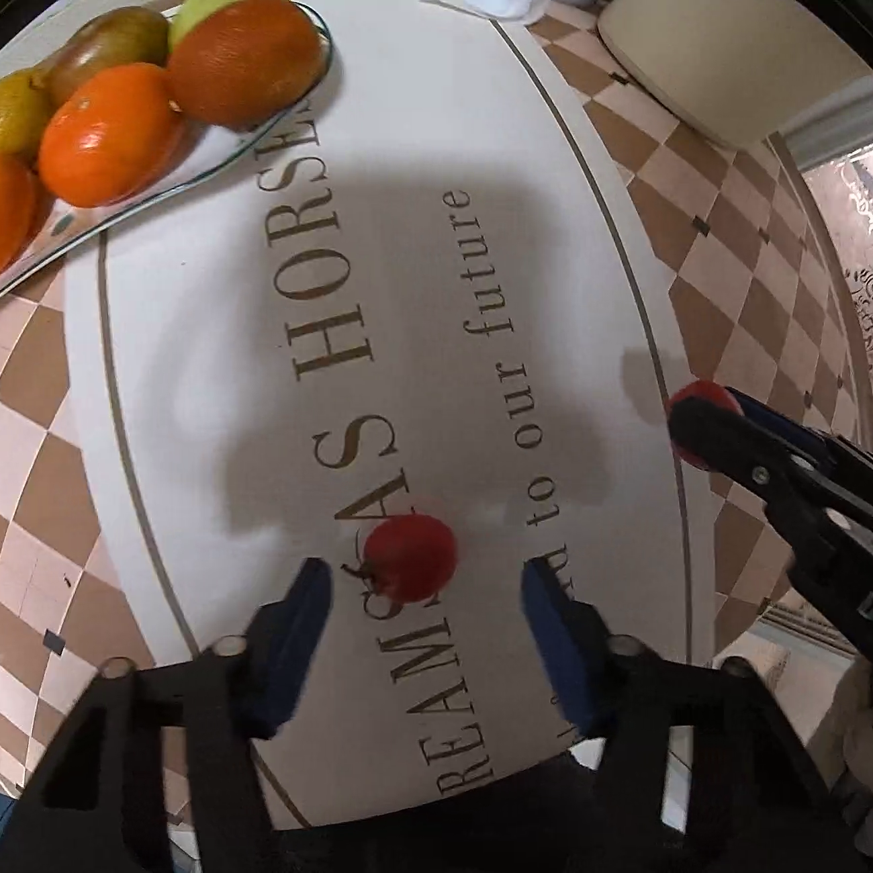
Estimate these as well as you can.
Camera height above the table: 146 millimeters.
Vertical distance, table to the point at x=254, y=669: 73 millimeters.
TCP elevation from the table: 19 millimeters.
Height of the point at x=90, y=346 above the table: 0 millimeters.
